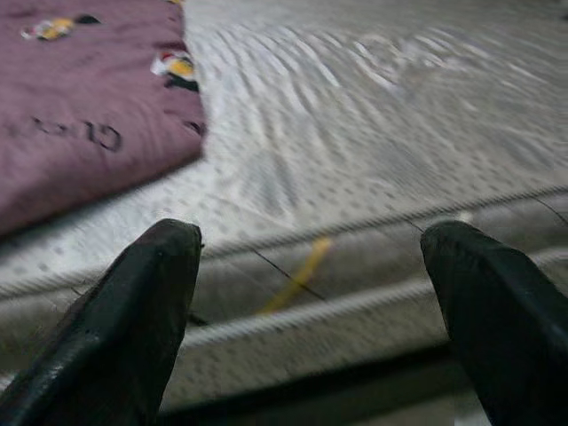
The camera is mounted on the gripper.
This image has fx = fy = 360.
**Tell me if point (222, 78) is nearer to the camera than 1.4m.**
yes

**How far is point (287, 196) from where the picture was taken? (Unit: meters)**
Point (287, 196) sits 0.353m from the camera.

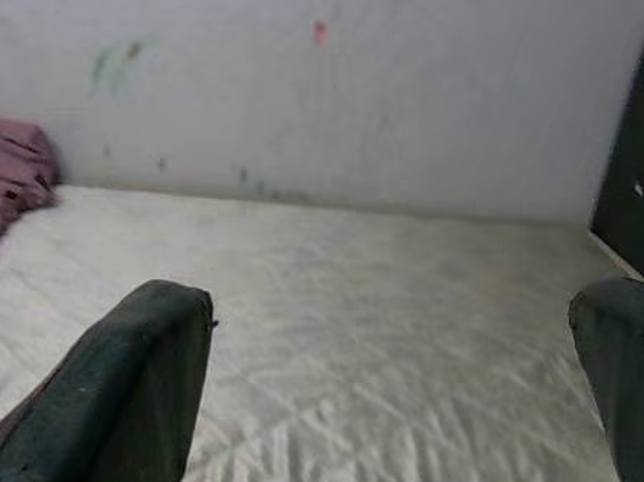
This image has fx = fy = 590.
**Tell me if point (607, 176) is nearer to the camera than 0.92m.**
no

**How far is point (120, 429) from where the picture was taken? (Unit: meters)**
Point (120, 429) sits 0.066m from the camera.

